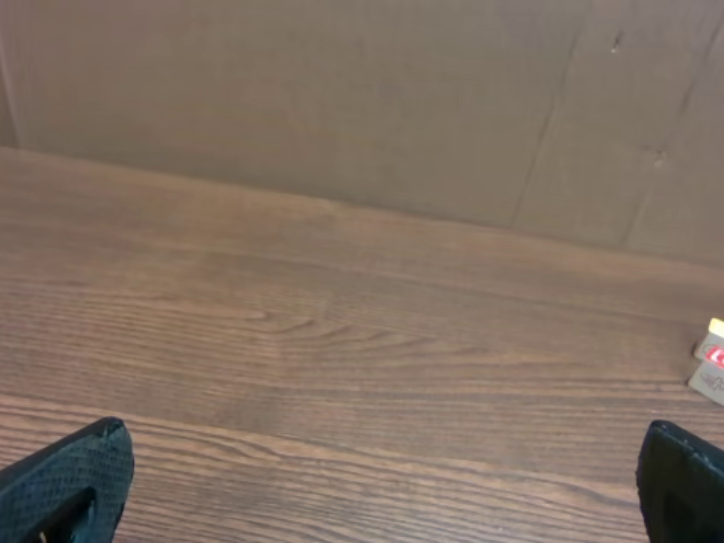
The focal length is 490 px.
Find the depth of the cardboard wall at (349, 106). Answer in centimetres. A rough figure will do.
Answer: 58 centimetres
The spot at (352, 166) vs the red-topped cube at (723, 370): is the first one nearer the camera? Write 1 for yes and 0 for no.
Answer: 0
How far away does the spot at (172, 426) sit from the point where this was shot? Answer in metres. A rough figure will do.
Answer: 0.29 metres
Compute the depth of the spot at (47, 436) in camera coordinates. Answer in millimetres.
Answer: 275 millimetres
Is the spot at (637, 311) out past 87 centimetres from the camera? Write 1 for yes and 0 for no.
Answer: 0
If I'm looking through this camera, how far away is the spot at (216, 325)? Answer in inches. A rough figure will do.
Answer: 15 inches
